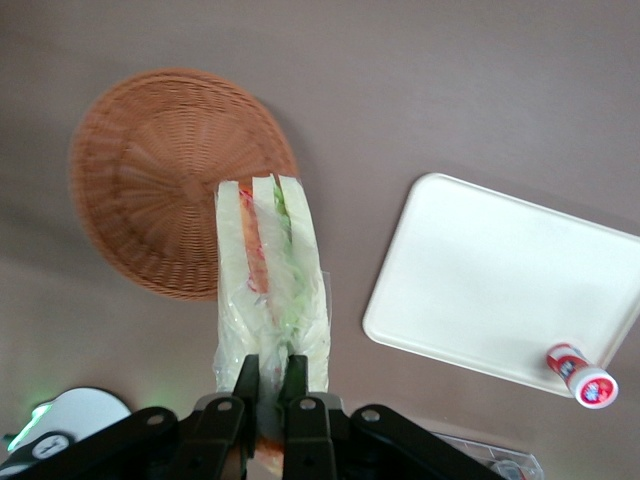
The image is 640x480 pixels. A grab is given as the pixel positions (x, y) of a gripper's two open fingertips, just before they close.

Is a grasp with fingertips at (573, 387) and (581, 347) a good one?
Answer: No

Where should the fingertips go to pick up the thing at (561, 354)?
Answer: [[561, 393], [605, 361]]

